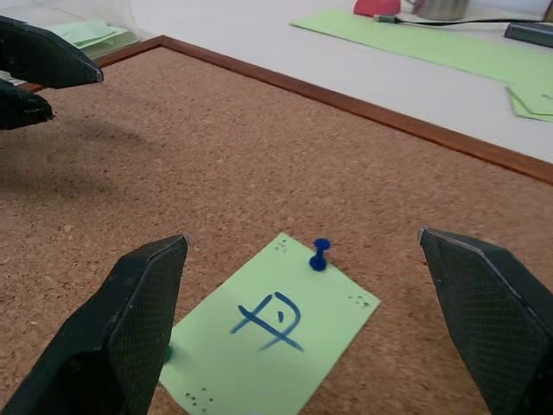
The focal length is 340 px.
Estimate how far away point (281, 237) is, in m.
0.156
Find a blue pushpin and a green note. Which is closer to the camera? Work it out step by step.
Blue pushpin: pixel (317, 261), depth ~ 14.4 cm
Green note: pixel (238, 362), depth ~ 11.8 cm
Depths: 11.8 < 14.4
Closer to the camera: green note
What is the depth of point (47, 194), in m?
0.179
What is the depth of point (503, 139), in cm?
24.3
